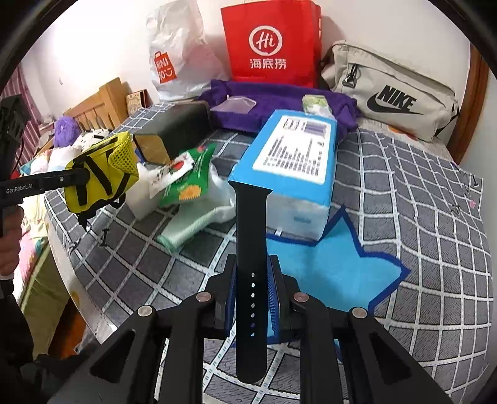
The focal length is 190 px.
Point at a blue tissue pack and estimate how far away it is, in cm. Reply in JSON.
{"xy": [298, 162], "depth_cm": 16.5}
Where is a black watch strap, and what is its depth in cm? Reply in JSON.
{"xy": [251, 249], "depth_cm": 11.2}
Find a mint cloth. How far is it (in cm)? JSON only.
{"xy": [186, 227], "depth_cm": 16.6}
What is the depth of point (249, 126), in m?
0.28
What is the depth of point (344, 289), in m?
0.14
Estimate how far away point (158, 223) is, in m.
0.21
